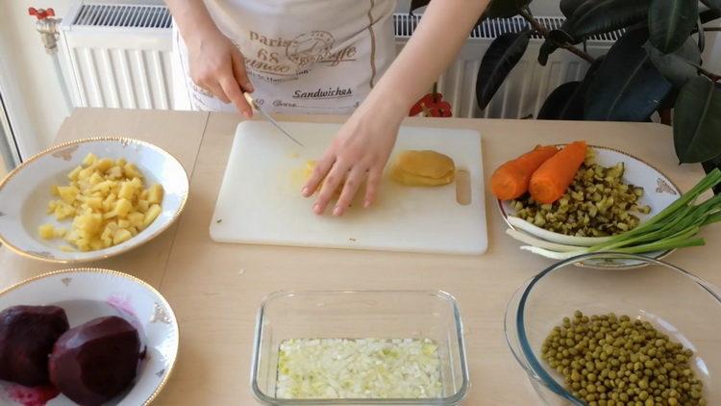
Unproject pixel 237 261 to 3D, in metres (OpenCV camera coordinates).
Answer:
(-0.18, 0.08, 1.03)

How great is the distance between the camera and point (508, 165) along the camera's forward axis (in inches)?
43.4

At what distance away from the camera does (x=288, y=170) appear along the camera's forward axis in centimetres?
118

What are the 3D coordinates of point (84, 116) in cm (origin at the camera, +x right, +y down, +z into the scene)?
(-51, -16, 131)

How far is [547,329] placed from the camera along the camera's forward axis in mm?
920

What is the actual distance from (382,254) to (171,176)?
1.17ft

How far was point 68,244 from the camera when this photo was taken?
102 centimetres

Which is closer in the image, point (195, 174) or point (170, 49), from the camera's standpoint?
point (195, 174)

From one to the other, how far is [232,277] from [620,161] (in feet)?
2.19

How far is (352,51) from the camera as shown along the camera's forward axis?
1.39 meters

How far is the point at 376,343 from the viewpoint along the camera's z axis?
89 cm

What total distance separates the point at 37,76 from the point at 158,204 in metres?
1.21

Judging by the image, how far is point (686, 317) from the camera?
95cm

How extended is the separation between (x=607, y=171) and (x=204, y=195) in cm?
65

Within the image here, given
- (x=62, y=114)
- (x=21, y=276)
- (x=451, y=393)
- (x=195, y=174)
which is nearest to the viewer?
(x=451, y=393)

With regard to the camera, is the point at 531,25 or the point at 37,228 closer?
the point at 37,228

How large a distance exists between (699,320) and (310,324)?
1.68 feet

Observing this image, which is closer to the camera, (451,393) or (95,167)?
(451,393)

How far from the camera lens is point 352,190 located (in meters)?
1.06

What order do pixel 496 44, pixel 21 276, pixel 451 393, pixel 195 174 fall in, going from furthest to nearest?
pixel 496 44, pixel 195 174, pixel 21 276, pixel 451 393

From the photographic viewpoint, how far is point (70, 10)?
186 cm

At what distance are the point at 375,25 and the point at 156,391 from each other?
847 millimetres

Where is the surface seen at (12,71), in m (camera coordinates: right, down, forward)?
(-0.99, -0.37, 2.03)
